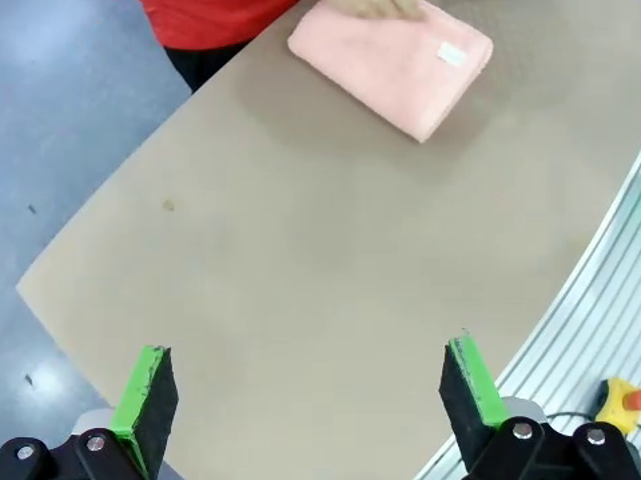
> Distance, the surface at (341, 100) to the surface at (395, 87)?
A) 17 centimetres B) 5 centimetres C) 9 centimetres D) 32 centimetres
C
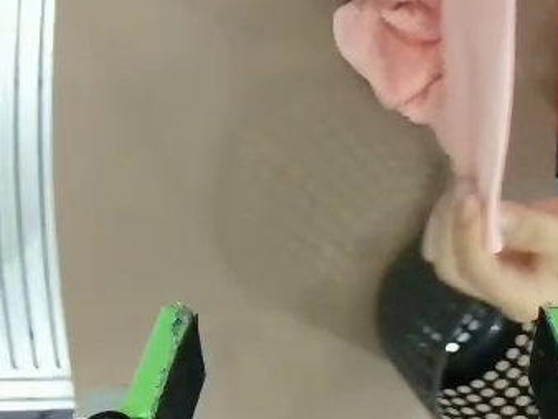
> Distance, the surface at (230, 192) to the surface at (335, 149)?
A) 6 centimetres B) 12 centimetres C) 3 centimetres D) 26 centimetres
B
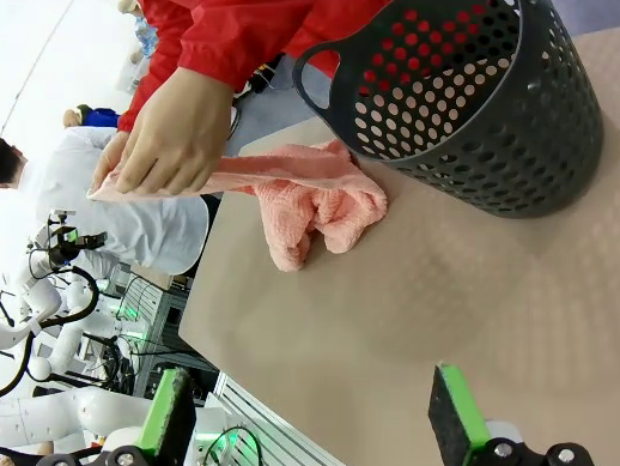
> Distance, the surface at (10, 123) to the surface at (617, 153)?
A) 263 centimetres B) 632 centimetres C) 408 centimetres D) 169 centimetres
C
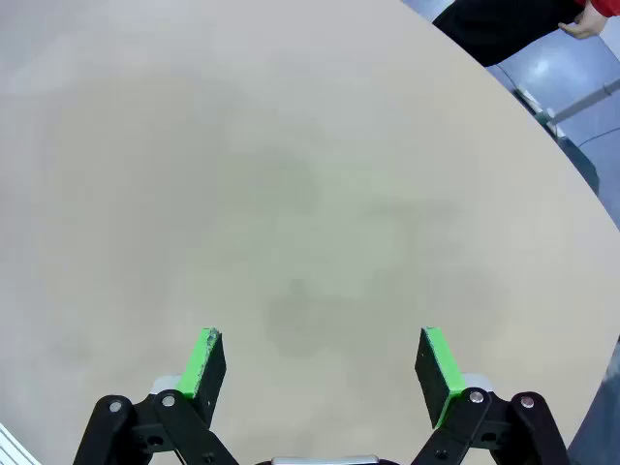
> Distance, the surface at (592, 79) to the surface at (561, 331)?
A) 146 centimetres B) 89 centimetres C) 237 centimetres D) 55 centimetres
C
